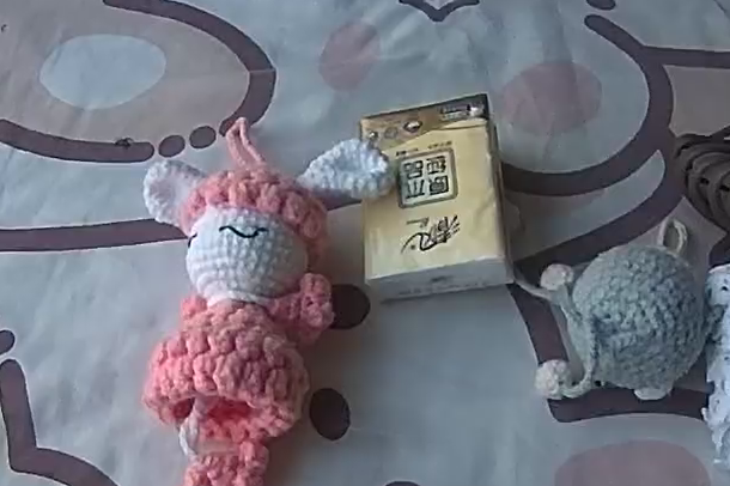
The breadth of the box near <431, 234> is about 53 mm.
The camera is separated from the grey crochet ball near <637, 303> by 293 mm.
